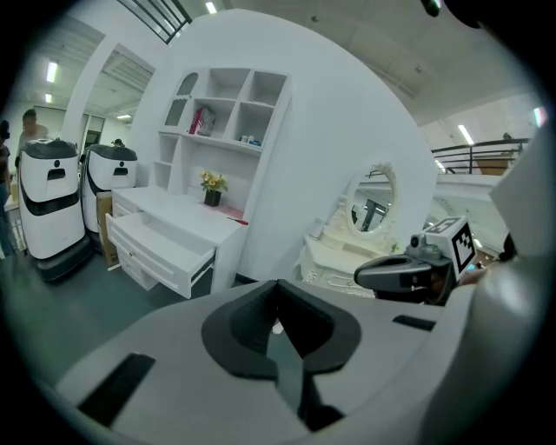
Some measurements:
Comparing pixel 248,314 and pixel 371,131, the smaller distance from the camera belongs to pixel 248,314.
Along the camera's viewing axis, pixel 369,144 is 95 centimeters out.
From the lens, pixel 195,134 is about 86 centimeters away.
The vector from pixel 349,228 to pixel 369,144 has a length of 79 centimeters.
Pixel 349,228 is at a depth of 107 centimeters.
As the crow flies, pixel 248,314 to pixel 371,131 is 150 centimeters.
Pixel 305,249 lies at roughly 106 centimeters from the camera.
